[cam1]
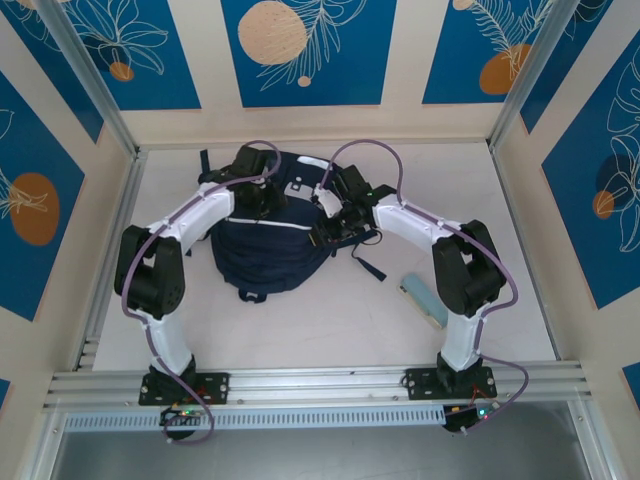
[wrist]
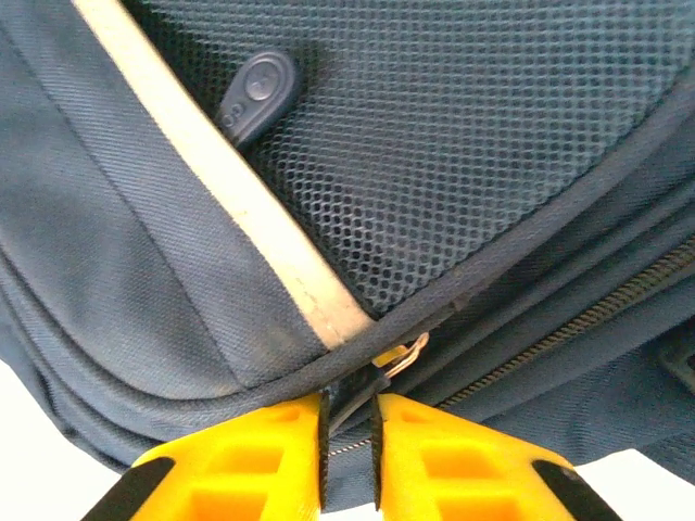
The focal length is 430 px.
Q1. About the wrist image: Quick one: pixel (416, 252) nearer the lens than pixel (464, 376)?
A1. yes

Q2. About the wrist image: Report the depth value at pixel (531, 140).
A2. around 0.074 m

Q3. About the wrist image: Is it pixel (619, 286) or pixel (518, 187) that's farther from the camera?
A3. pixel (619, 286)

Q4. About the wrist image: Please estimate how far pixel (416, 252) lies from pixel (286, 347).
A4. around 0.031 m

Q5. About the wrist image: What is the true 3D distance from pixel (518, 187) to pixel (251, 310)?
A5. around 0.056 m

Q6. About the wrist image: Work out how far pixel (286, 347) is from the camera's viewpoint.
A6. around 0.083 m

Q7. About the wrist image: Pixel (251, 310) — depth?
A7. around 0.086 m

